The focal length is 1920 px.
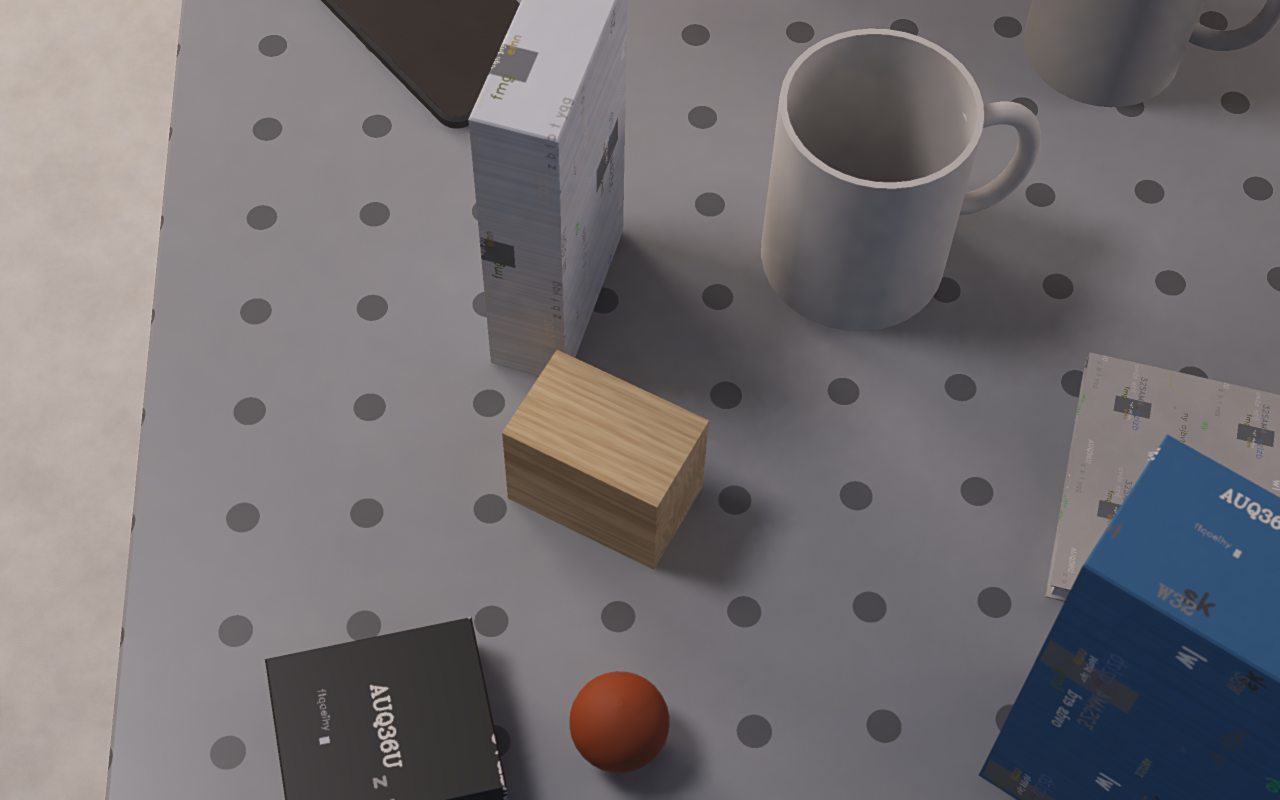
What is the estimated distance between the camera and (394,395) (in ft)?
2.813

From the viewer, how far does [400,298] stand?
88.4 centimetres

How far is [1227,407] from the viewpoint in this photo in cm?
84.8

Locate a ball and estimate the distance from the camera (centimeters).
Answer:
(619, 722), 73.9 centimeters

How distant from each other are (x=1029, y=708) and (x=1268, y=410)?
0.228 metres

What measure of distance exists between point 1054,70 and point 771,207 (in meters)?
0.188

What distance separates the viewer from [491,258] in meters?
0.793

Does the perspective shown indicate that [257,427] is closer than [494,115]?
No

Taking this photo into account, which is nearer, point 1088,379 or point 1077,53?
point 1088,379

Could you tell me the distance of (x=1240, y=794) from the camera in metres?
0.652

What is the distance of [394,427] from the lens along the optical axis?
84.9cm

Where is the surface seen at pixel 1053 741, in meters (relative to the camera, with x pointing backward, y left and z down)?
(-0.708, -0.153, 0.126)

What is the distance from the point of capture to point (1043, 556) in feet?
2.697

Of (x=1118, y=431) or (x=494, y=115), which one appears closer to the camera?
(x=494, y=115)

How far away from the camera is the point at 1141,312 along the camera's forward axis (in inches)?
34.94

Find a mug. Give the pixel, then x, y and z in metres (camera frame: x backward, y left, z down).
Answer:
(877,134), at (-0.886, -0.110, -0.123)

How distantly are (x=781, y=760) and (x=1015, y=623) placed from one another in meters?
0.118

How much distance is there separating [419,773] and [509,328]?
0.663ft

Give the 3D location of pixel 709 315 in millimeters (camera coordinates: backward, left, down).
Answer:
(-882, -32, -39)
